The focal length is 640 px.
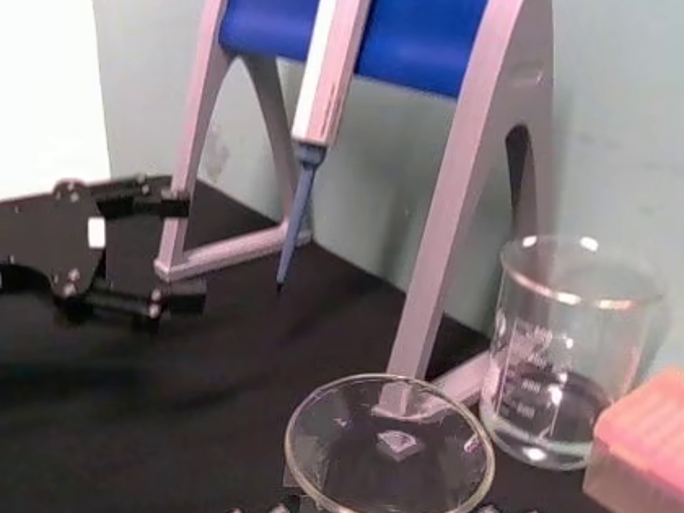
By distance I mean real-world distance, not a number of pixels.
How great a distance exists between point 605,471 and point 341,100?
269mm

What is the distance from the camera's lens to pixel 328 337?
507 millimetres

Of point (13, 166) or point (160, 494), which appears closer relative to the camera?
point (160, 494)

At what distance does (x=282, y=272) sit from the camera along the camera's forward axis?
0.447 meters

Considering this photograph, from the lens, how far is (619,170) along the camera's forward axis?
1.338 ft

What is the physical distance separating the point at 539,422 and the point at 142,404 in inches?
9.84

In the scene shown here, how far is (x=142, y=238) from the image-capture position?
0.659 m

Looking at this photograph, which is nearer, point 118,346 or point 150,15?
point 118,346

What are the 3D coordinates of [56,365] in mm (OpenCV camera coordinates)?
(-201, 77, 451)

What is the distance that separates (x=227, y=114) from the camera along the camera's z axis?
2.496 ft

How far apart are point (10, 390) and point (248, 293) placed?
0.671ft

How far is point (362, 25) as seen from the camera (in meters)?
0.396

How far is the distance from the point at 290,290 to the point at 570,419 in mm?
281

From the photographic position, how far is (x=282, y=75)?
643mm

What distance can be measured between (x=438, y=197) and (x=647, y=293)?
13.1cm

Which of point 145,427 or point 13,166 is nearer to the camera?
point 145,427

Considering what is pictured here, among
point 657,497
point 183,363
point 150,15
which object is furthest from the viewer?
point 150,15

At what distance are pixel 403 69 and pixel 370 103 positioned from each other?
0.608 ft

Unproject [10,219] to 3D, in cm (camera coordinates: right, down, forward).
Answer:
(-17.6, -2.0, 34.0)

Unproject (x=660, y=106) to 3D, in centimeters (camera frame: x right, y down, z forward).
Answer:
(19.0, -8.9, 37.9)

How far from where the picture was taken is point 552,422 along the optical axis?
372 millimetres

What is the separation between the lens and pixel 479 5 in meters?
0.348

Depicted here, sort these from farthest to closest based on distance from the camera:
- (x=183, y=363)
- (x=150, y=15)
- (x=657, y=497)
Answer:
(x=150, y=15) → (x=183, y=363) → (x=657, y=497)
